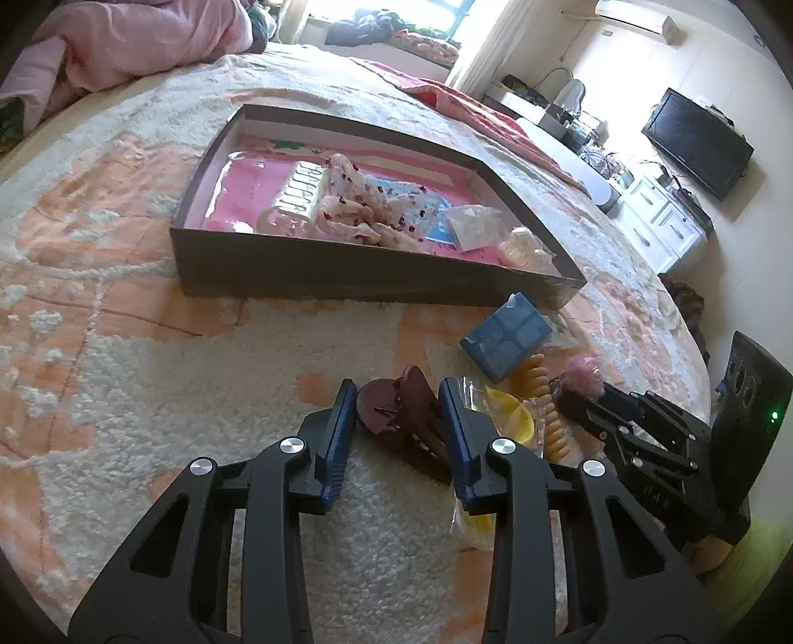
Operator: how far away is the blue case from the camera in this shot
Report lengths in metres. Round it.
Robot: The depth is 0.15 m.
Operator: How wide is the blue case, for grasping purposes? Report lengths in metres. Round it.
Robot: About 0.03 m across.
